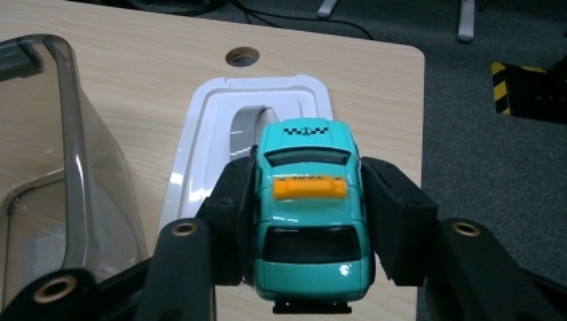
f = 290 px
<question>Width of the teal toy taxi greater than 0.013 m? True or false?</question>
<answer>True</answer>
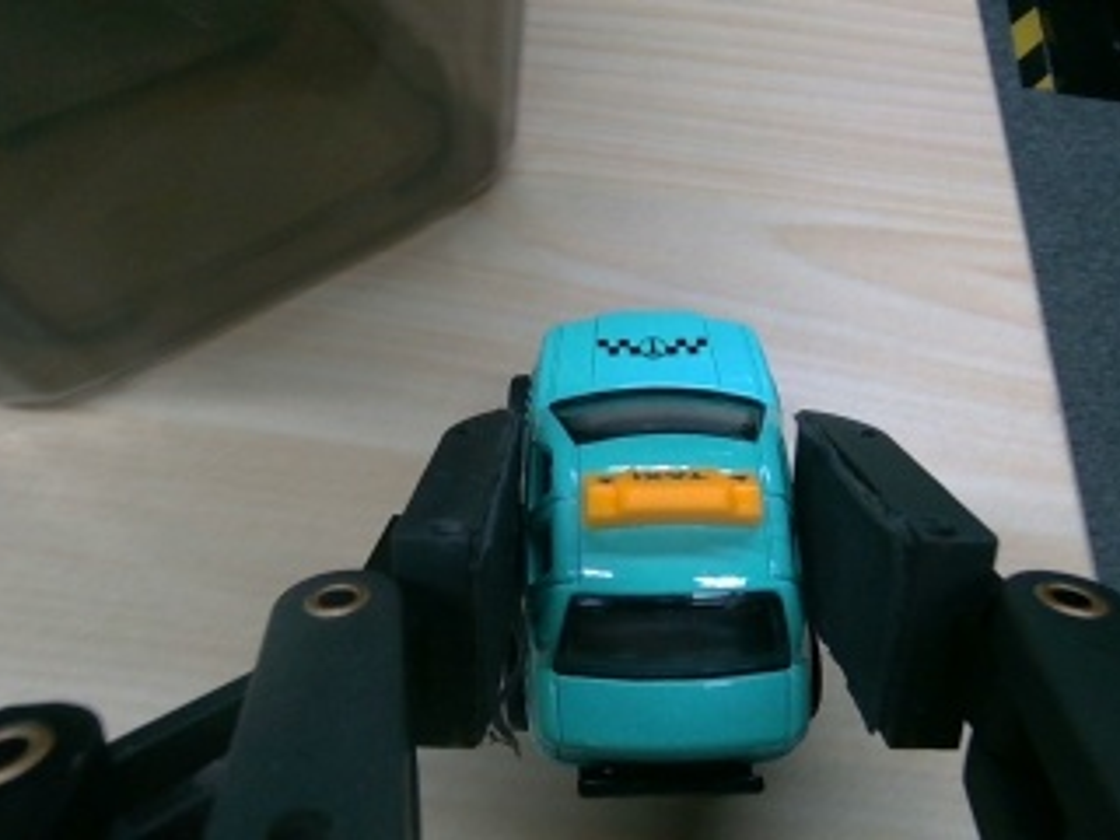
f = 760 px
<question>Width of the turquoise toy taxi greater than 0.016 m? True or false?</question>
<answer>True</answer>
